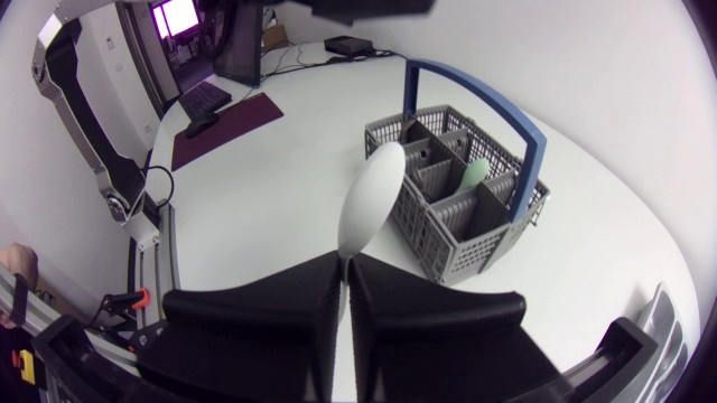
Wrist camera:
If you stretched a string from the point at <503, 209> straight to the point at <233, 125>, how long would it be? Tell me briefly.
roughly 68.9 centimetres
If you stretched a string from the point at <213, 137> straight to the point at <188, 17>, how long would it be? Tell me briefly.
roughly 412.4 centimetres
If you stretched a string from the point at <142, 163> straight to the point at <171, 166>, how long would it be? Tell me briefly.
roughly 221.5 centimetres
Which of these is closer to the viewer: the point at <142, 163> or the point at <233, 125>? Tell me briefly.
The point at <233, 125>, it seems.
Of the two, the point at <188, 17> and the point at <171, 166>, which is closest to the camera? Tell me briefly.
Should be the point at <171, 166>.
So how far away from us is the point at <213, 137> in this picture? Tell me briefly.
That's 64.3 centimetres.
